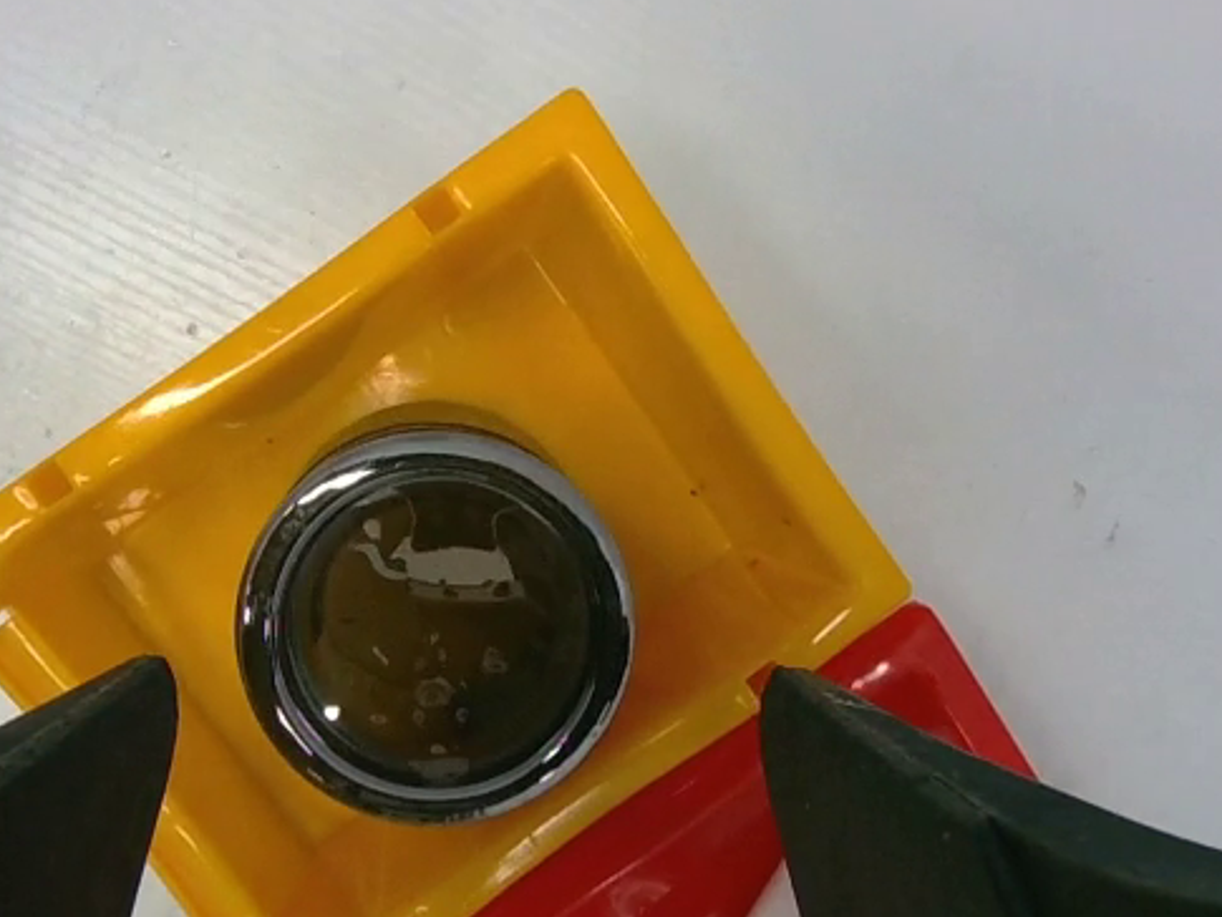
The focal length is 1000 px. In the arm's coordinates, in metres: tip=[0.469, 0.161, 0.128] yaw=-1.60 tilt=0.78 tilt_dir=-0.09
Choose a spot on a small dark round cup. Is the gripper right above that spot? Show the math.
Small dark round cup: pixel (434, 608)
Where the gripper would land: (460, 670)
Offset right in the picture ≈ -0.004 m
Offset up in the picture ≈ 0.010 m
Picture right, in the arm's axes = (cos(yaw), sin(yaw)) = (cos(-1.60), sin(-1.60)) = (-0.029, -1.000)
Picture up, in the arm's axes = (-sin(yaw), cos(yaw)) = (1.000, -0.029)
Move = offset right * picture right + offset up * picture up = -0.004 * (-0.029, -1.000) + 0.010 * (1.000, -0.029) = (0.010, 0.004) m
Target = tip + move = (0.469, 0.161) + (0.010, 0.004) = (0.479, 0.165) m
Length of the move = sqrt(0.010^2 + 0.004^2) = 0.011 m
Lined up (within 0.02 m)? 0.011 < 0.02, so yes
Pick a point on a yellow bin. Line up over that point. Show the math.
Yellow bin: pixel (530, 301)
Where the gripper would land: (460, 670)
Offset right in the picture ≈ 0.022 m
Offset up in the picture ≈ 0.077 m
Picture right, in the arm's axes = (cos(yaw), sin(yaw)) = (cos(-1.60), sin(-1.60)) = (-0.029, -1.000)
Picture up, in the arm's axes = (-sin(yaw), cos(yaw)) = (1.000, -0.029)
Move = offset right * picture right + offset up * picture up = 0.022 * (-0.029, -1.000) + 0.077 * (1.000, -0.029) = (0.076, -0.024) m
Target = tip + move = (0.469, 0.161) + (0.076, -0.024) = (0.545, 0.137) m
Length of the move = sqrt(0.076^2 + (-0.024)^2) = 0.080 m
Lined up already (within 0.02 m)? 0.080 >= 0.02, so no
